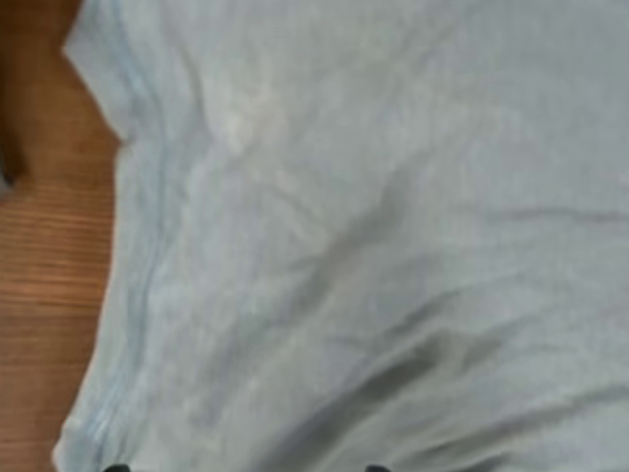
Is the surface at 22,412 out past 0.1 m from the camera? Yes
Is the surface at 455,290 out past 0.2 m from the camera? Yes
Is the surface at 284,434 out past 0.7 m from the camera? No
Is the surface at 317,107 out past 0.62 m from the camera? No
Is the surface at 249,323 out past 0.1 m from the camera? Yes
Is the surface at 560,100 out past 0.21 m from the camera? Yes
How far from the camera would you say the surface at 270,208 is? 0.265 m
